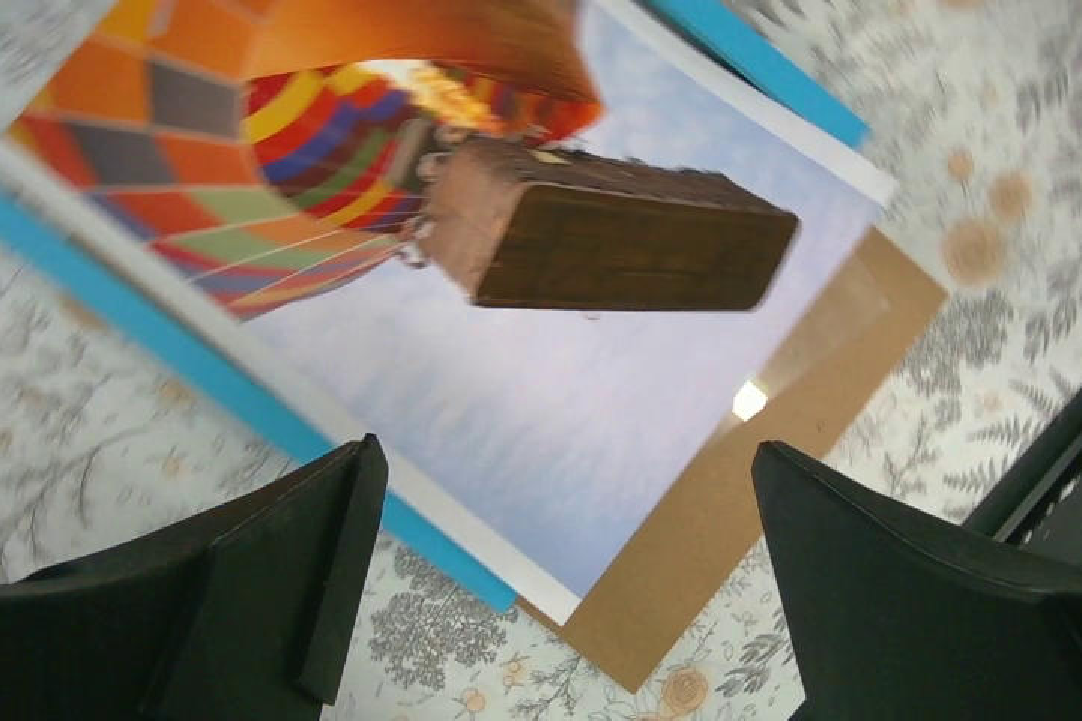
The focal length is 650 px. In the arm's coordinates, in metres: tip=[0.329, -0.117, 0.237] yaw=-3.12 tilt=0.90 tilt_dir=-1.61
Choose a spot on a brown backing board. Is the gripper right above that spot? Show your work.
Brown backing board: at (684, 552)
Where the gripper would land: (541, 412)
Gap right in the image ≈ 0.085 m
Gap up in the image ≈ -0.083 m
Image right, in the arm's axes = (cos(yaw), sin(yaw)) = (cos(-3.12), sin(-3.12)) = (-1.000, -0.022)
Image up, in the arm's axes = (-sin(yaw), cos(yaw)) = (0.022, -1.000)
Move = gap right × image right + gap up × image up = 0.085 × (-1.000, -0.022) + (-0.083) × (0.022, -1.000) = (-0.087, 0.081) m
New position = tip + move = (0.329, -0.117) + (-0.087, 0.081) = (0.242, -0.036) m
Length of the move = √((-0.087)² + 0.081²) = 0.119 m
Lined up (within 0.02 m)? 0.119 ≥ 0.02, so no
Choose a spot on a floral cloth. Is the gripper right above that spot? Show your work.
Floral cloth: at (1033, 101)
Where the gripper would land: (541, 412)
Gap right in the image ≈ 0.302 m
Gap up in the image ≈ 0.193 m
Image right, in the arm's axes = (cos(yaw), sin(yaw)) = (cos(-3.12), sin(-3.12)) = (-1.000, -0.022)
Image up, in the arm's axes = (-sin(yaw), cos(yaw)) = (0.022, -1.000)
Move = gap right × image right + gap up × image up = 0.302 × (-1.000, -0.022) + 0.193 × (0.022, -1.000) = (-0.298, -0.200) m
New position = tip + move = (0.329, -0.117) + (-0.298, -0.200) = (0.031, -0.317) m
Length of the move = √((-0.298)² + (-0.200)²) = 0.359 m
Lined up (within 0.02 m)? 0.359 ≥ 0.02, so no
